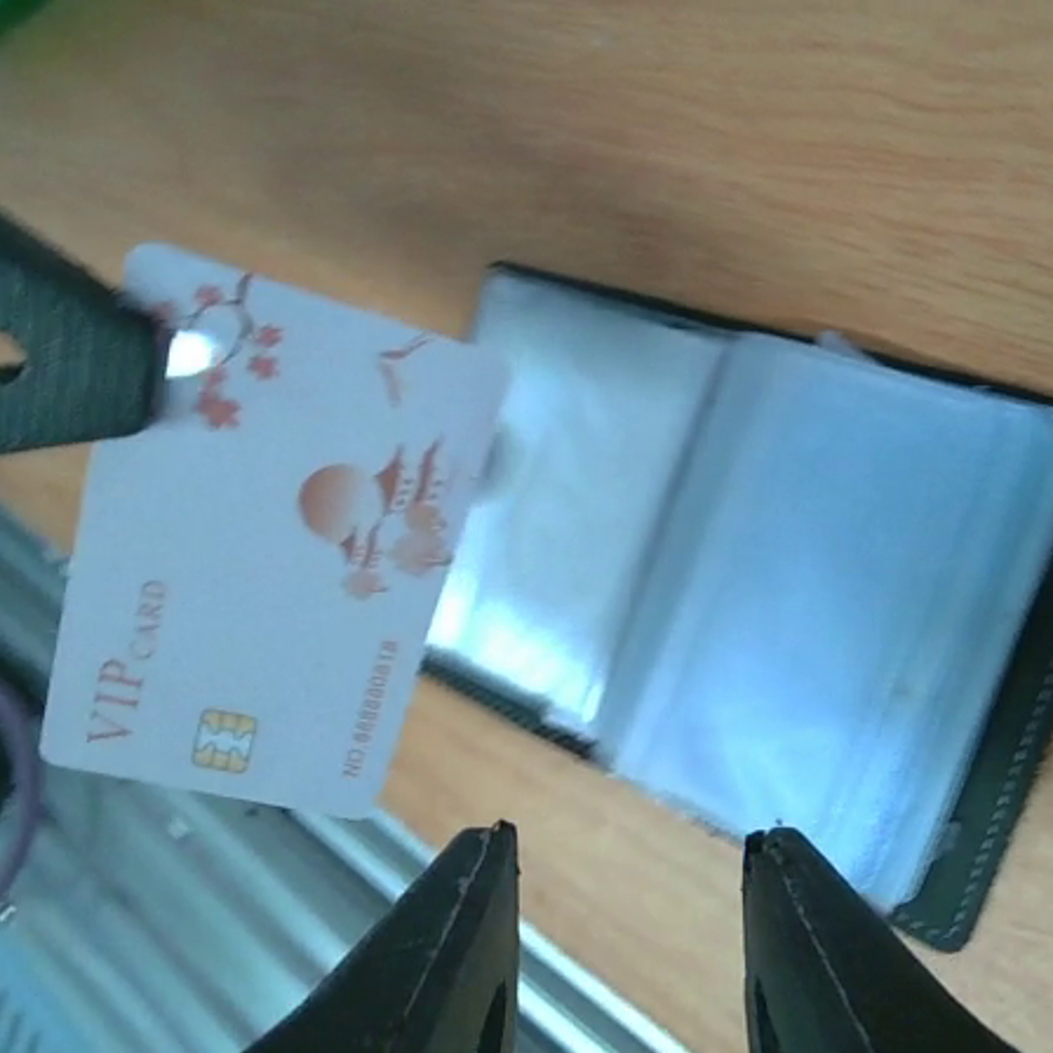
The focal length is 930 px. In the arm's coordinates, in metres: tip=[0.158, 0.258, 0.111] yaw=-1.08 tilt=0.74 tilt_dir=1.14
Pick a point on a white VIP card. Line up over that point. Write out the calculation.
White VIP card: pixel (266, 537)
Where the gripper would land: (859, 776)
Gap right in the picture: about -0.067 m
Gap up in the picture: about 0.040 m
Picture right, in the arm's axes = (cos(yaw), sin(yaw)) = (cos(-1.08), sin(-1.08)) = (0.471, -0.882)
Picture up, in the arm's axes = (-sin(yaw), cos(yaw)) = (0.882, 0.471)
Move = gap right * picture right + gap up * picture up = -0.067 * (0.471, -0.882) + 0.040 * (0.882, 0.471) = (0.004, 0.078) m
Goal = tip + move = (0.158, 0.258) + (0.004, 0.078) = (0.162, 0.336) m
Length of the move = sqrt(0.004^2 + 0.078^2) = 0.078 m
Lined up before the move (within 0.02 m)? 0.078 >= 0.02, so no
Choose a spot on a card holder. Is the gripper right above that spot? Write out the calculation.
Card holder: pixel (941, 913)
Where the gripper would land: (859, 776)
Gap right in the picture: about 0.013 m
Gap up in the picture: about -0.025 m
Picture right, in the arm's axes = (cos(yaw), sin(yaw)) = (cos(-1.08), sin(-1.08)) = (0.471, -0.882)
Picture up, in the arm's axes = (-sin(yaw), cos(yaw)) = (0.882, 0.471)
Move = gap right * picture right + gap up * picture up = 0.013 * (0.471, -0.882) + (-0.025) * (0.882, 0.471) = (-0.016, -0.023) m
Goal = tip + move = (0.158, 0.258) + (-0.016, -0.023) = (0.142, 0.235) m
Length of the move = sqrt((-0.016)^2 + (-0.023)^2) = 0.028 m
Lined up (within 0.02 m)? 0.028 >= 0.02, so no
